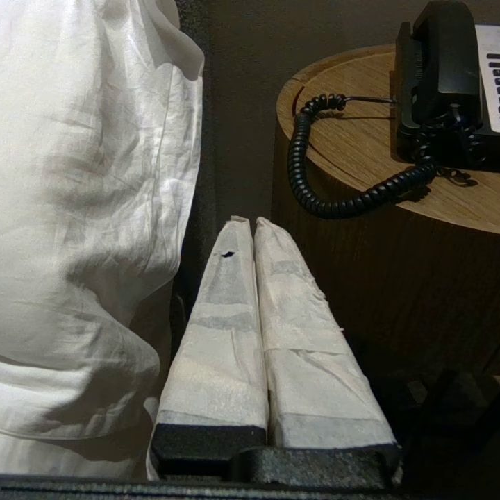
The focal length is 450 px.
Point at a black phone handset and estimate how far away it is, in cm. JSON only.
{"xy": [438, 99], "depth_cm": 35.7}
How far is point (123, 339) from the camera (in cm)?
31.2
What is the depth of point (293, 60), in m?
0.693
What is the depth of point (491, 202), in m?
0.342
